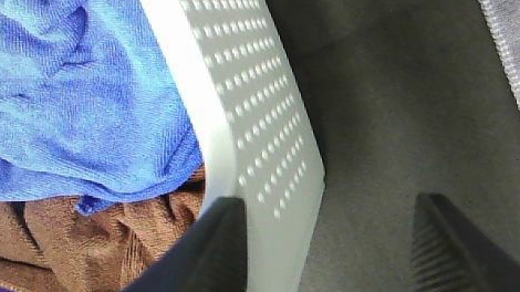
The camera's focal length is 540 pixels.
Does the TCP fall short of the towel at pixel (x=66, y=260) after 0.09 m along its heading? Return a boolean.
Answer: true
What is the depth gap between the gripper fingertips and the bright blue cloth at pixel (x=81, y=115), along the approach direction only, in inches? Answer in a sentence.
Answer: The gripper's remaining advance to be level with the bright blue cloth at pixel (x=81, y=115) is 5.9 in.
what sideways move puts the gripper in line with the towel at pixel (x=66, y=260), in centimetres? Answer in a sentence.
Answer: The sideways correction needed to align the end effector with the towel at pixel (x=66, y=260) is 12.7 cm left.
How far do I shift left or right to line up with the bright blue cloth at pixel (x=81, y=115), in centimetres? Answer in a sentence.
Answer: For the fingers to line up with the bright blue cloth at pixel (x=81, y=115), the hand should shift 11.9 cm left.
